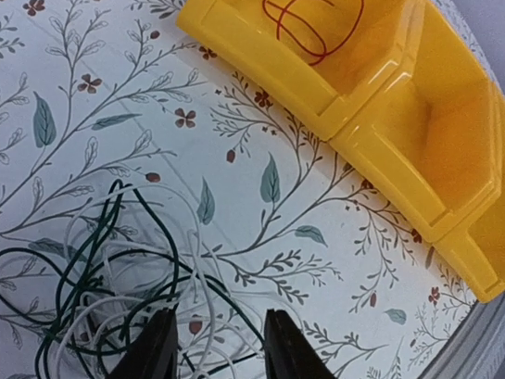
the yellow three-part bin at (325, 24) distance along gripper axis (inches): 8.9
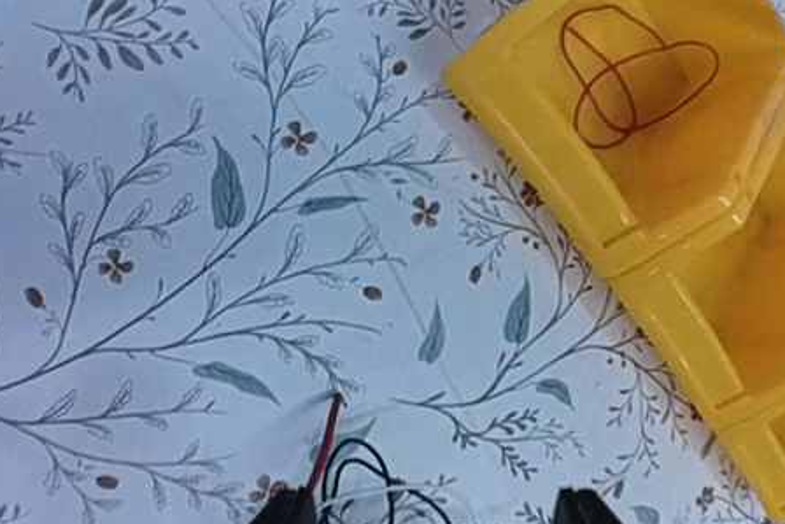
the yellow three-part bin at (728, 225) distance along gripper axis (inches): 6.0
